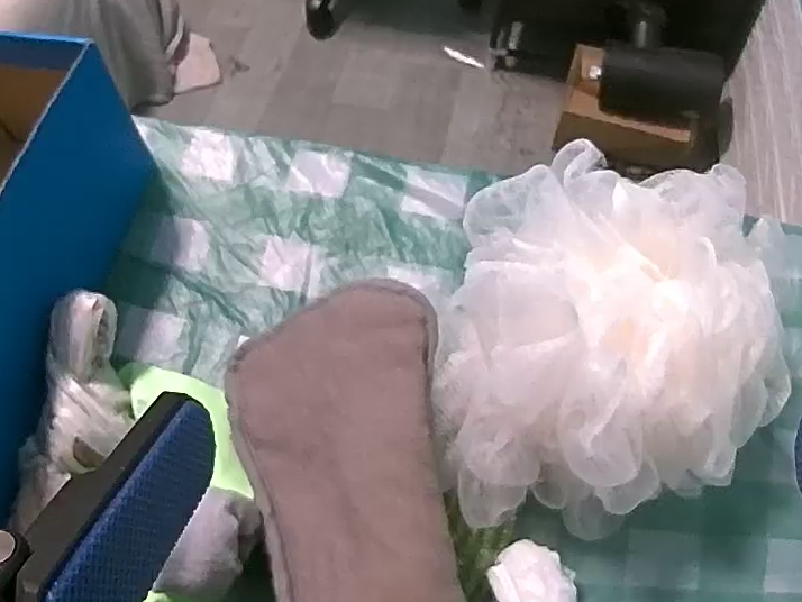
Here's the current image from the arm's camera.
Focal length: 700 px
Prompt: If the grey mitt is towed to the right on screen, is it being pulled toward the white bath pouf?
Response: Yes.

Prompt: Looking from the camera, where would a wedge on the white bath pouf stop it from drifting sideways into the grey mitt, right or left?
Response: Left.

